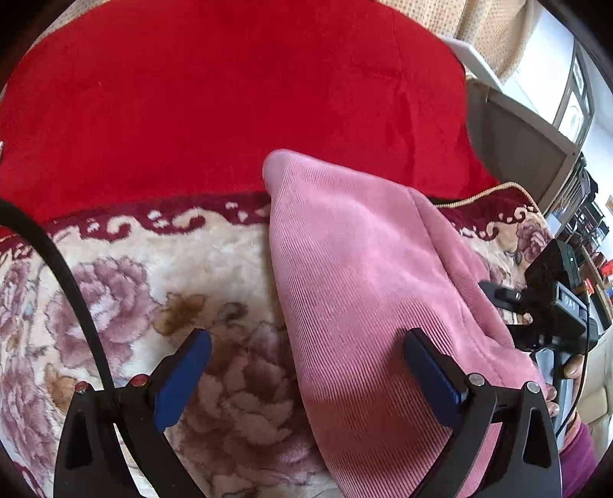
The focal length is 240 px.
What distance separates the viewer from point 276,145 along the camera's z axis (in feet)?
1.19

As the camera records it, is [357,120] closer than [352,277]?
No

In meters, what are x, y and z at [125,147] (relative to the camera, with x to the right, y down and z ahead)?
(-0.321, -0.207, 0.288)

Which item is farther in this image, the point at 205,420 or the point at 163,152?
the point at 163,152

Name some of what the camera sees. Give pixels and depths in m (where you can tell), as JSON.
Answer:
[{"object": "black cable", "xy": [69, 276]}, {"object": "pink corduroy garment", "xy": [356, 268], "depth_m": 0.145}, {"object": "floral blanket", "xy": [146, 276], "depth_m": 0.188}, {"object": "red blanket", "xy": [230, 96], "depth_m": 0.305}]

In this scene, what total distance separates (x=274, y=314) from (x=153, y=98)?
1.336 feet

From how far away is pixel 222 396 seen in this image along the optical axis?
13.7cm

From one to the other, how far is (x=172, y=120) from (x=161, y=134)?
0.102ft

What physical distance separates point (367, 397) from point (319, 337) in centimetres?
4.4

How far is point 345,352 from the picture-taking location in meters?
0.12

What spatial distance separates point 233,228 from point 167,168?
225mm

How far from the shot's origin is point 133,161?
307 millimetres

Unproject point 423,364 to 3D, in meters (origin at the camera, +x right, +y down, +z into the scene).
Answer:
(0.051, 0.044, 0.086)

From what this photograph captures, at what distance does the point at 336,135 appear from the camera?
367mm

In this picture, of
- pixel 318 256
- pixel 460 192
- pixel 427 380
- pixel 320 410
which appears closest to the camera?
pixel 427 380

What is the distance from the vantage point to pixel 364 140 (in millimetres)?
378

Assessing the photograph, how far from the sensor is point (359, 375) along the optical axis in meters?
0.11

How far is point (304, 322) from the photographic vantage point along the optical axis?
0.14m
